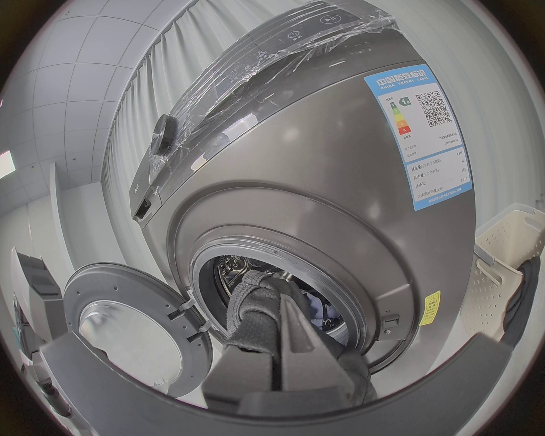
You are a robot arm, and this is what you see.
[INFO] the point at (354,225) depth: 115 millimeters.
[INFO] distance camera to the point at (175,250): 264 millimeters.
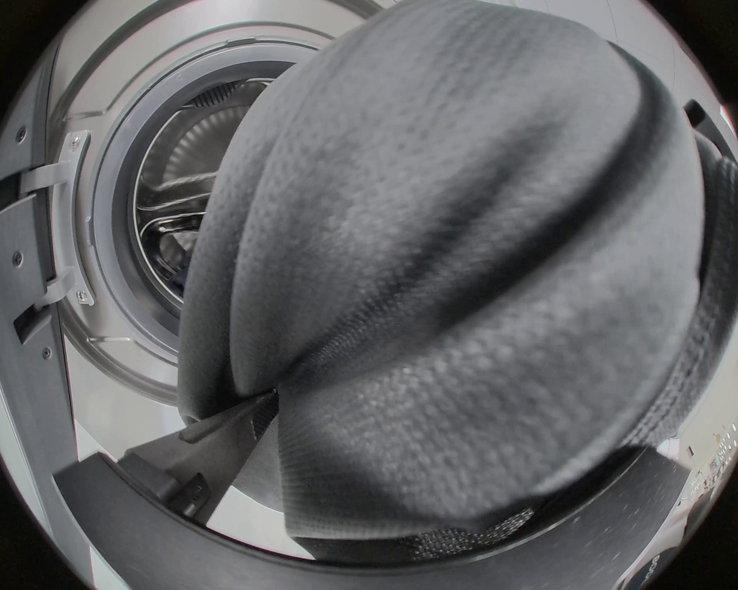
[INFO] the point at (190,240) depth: 324 millimeters.
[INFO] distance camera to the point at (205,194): 276 millimeters.
